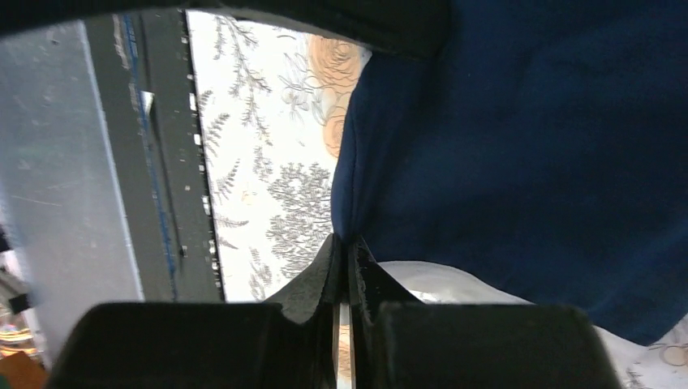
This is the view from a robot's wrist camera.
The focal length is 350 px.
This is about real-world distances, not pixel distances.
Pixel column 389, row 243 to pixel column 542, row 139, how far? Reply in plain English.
Around 7.1 cm, point to point.

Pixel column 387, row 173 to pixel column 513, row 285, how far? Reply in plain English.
Around 7.2 cm, point to point.

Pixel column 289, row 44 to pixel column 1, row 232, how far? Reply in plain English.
Around 65.5 cm, point to point.

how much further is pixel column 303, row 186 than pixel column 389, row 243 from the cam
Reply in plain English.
Roughly 5.5 cm farther from the camera.

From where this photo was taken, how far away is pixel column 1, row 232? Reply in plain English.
Close to 55.6 cm.

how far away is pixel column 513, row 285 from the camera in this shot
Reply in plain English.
Its depth is about 14.7 cm.

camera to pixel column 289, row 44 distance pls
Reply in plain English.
18.5 cm from the camera.

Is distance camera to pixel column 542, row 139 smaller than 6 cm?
no

